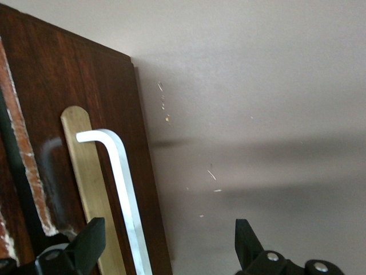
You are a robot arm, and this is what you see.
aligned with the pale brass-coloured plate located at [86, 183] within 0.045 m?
no
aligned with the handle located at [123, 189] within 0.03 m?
no
